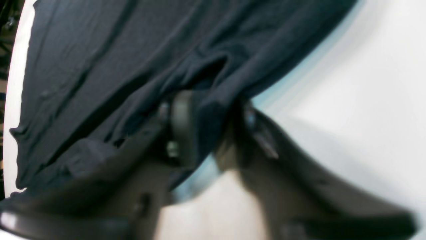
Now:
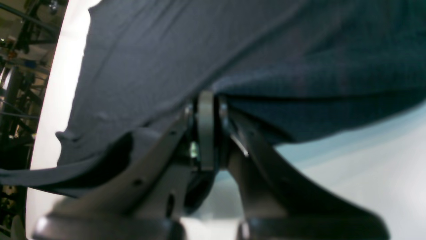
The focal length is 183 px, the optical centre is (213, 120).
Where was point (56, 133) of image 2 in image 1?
[10, 130]
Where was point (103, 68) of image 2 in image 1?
[43, 49]
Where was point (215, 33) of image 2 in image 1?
out of view
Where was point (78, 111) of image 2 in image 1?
[26, 101]
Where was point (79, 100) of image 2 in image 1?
[25, 91]
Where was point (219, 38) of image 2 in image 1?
out of view
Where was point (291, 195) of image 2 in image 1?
on the gripper
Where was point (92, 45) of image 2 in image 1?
[34, 33]
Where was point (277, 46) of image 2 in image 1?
out of view
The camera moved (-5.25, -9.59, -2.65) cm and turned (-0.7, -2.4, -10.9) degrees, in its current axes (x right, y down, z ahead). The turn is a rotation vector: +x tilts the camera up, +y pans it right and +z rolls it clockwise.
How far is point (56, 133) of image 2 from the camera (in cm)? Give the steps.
Same point in image 1: (10, 130)
Lens distortion: too large to triangulate
Depth ≈ 45.0 cm
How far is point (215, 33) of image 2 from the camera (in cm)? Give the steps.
Same point in image 1: out of view, so can't triangulate
Depth ≈ 24.9 cm
